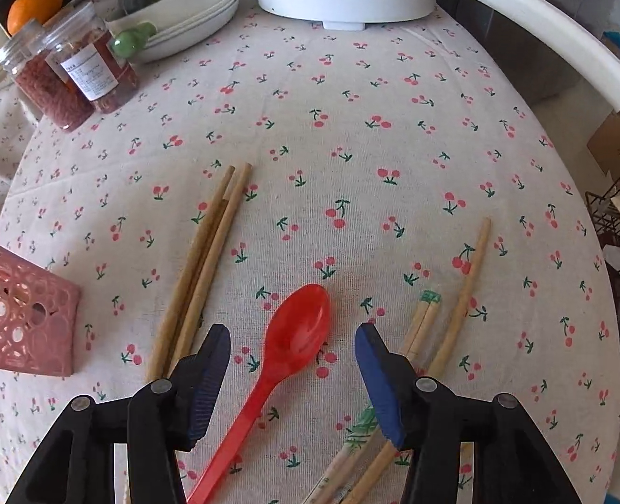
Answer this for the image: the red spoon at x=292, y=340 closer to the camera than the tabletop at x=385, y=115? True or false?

true

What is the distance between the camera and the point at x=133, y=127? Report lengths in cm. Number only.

20.5

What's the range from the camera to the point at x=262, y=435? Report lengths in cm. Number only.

12.0

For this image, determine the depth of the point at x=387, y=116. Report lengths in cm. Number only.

18.3

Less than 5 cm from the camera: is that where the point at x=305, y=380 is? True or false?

false

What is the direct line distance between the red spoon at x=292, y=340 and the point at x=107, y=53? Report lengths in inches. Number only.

11.4

